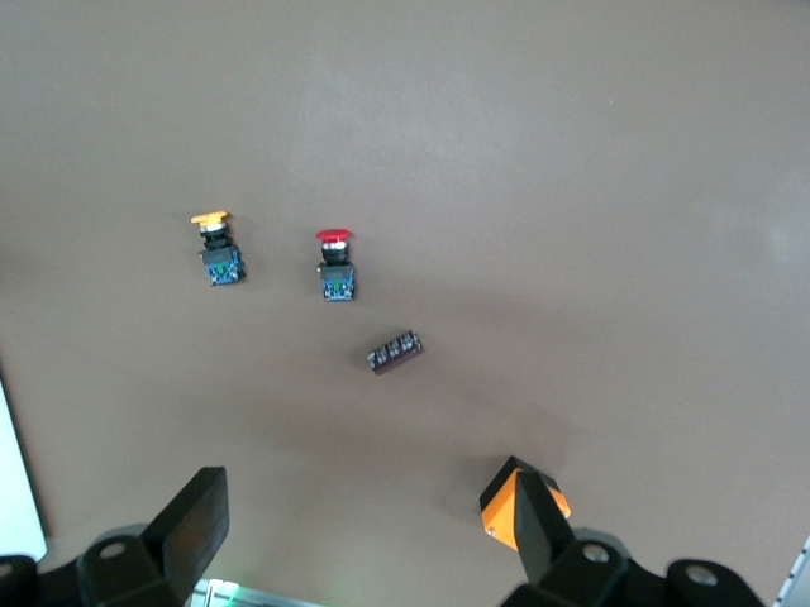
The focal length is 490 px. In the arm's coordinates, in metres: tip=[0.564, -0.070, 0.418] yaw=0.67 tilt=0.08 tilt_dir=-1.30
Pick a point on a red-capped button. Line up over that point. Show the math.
Red-capped button: at (336, 234)
Spot straight below the gripper: (406, 289)
Error right in the picture: about -0.077 m
Error up in the picture: about 0.066 m
Picture right, in the arm's axes = (cos(yaw), sin(yaw)) = (cos(0.67), sin(0.67)) = (0.784, 0.621)
Picture up, in the arm's axes = (-sin(yaw), cos(yaw)) = (-0.621, 0.784)
Move = error right * picture right + error up * picture up = -0.077 * (0.784, 0.621) + 0.066 * (-0.621, 0.784) = (-0.101, 0.004) m
Goal = tip + move = (0.564, -0.070) + (-0.101, 0.004) = (0.463, -0.066) m
Distance to move = sqrt((-0.101)^2 + 0.004^2) = 0.101 m
Lined up before the move (within 0.02 m)? 0.101 >= 0.02, so no
